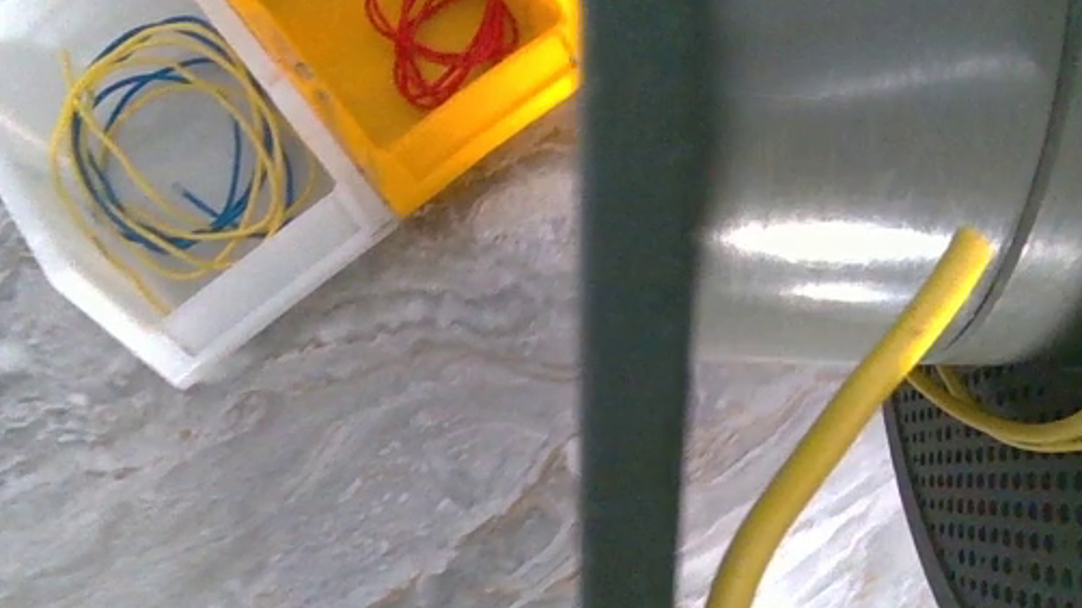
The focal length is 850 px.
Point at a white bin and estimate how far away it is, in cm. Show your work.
Pixel: (289, 287)
Edges: (25, 238), (263, 53)
Apparent size = √((263 − 25)² + (238 − 53)²) = 301 px
True size ≈ 12.0 cm
Depth = focal length × true size / apparent size = 850 × 12.0 / 301 = 33.9 cm
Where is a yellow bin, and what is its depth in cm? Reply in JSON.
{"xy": [483, 139], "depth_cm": 37.4}
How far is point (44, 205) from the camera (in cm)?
34.4
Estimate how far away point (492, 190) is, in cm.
40.4
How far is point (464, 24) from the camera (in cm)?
42.0
